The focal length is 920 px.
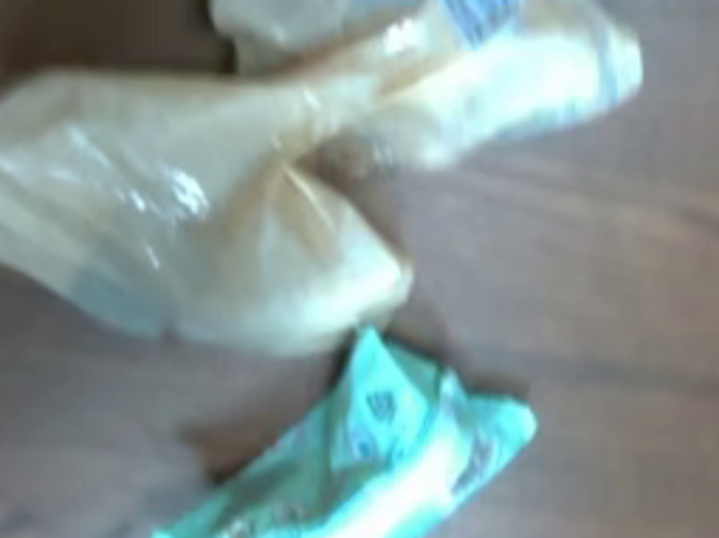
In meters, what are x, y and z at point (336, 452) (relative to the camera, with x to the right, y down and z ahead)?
(-0.007, 0.063, 0.320)

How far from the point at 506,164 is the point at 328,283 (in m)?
0.086

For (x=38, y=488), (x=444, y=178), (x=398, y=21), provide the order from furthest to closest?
(x=38, y=488)
(x=444, y=178)
(x=398, y=21)

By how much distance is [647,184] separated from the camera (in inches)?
13.00

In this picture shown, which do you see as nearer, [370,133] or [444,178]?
[370,133]

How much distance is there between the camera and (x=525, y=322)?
0.346 metres

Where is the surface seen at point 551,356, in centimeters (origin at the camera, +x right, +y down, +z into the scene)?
(7.5, 3.4, 35.0)

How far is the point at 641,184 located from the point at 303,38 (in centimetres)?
14.0

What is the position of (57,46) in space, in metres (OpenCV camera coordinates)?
(-0.095, -0.071, 0.309)

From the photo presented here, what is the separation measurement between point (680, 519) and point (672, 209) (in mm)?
139

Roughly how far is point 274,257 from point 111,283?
0.184 feet

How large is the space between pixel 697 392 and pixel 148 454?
0.216 meters

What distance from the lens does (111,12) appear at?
306 millimetres

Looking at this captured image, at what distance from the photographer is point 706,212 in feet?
1.098

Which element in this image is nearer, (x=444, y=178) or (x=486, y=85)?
(x=486, y=85)

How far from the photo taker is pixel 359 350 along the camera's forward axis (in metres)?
0.314

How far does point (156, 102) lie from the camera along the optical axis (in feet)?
0.834

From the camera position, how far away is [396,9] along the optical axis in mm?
254

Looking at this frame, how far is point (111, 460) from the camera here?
356 mm

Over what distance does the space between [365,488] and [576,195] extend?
129 millimetres

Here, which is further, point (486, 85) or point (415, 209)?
point (415, 209)

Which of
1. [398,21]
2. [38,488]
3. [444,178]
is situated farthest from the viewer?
[38,488]

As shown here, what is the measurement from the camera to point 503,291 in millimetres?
341
